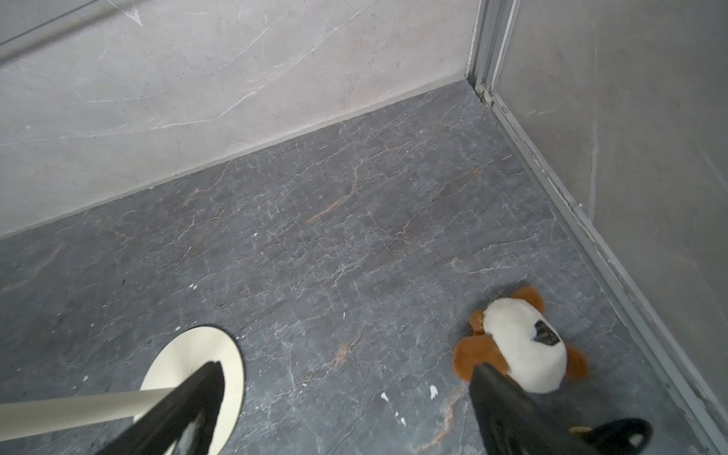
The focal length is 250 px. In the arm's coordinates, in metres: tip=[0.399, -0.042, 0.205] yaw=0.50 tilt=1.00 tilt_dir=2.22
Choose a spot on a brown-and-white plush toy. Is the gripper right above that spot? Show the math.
Brown-and-white plush toy: at (514, 342)
Where the gripper would land: (392, 380)
Error right in the picture ≈ 0.110 m
Error up in the picture ≈ 0.028 m
Picture right, in the arm's axes = (cos(yaw), sin(yaw)) = (cos(0.50), sin(0.50)) = (0.878, 0.479)
Picture up, in the arm's axes = (-sin(yaw), cos(yaw)) = (-0.479, 0.878)
Move = error right × picture right + error up × picture up = 0.110 × (0.878, 0.479) + 0.028 × (-0.479, 0.878) = (0.083, 0.077) m
Goal = tip + move = (0.399, -0.042) + (0.083, 0.077) = (0.482, 0.035) m
Length of the move = √(0.083² + 0.077²) = 0.113 m
Lined up (within 0.02 m)? 0.113 ≥ 0.02, so no
